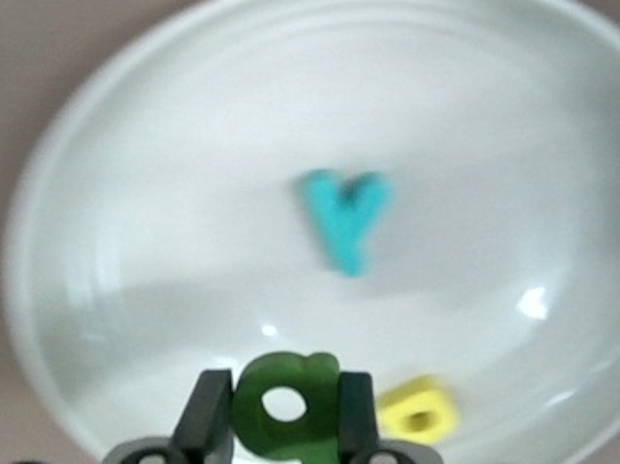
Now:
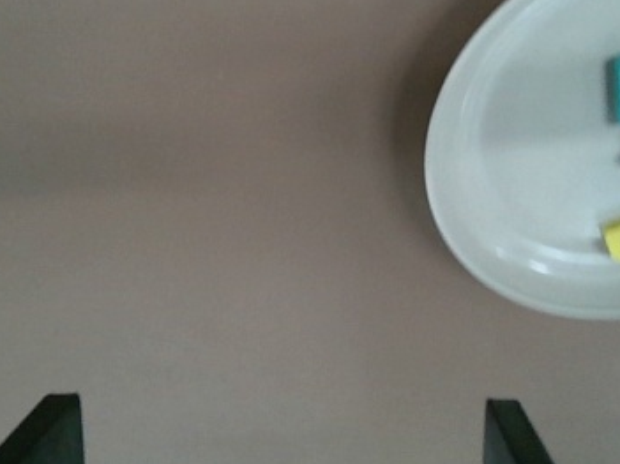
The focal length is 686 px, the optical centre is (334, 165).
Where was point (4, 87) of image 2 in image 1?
out of view
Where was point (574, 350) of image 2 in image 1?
out of view
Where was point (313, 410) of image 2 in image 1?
out of view
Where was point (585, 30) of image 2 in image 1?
[245, 141]
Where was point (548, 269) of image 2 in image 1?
out of view
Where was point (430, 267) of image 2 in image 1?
out of view
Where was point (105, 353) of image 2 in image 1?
out of view
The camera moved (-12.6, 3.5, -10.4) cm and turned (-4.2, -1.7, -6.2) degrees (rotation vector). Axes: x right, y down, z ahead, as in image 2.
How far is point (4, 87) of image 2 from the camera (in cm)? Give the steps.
Match in image 1: out of view, so can't triangulate
Depth by eye ≈ 31.5 cm
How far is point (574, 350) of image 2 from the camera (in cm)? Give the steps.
Match in image 1: out of view, so can't triangulate
Depth by eye ≈ 40.0 cm
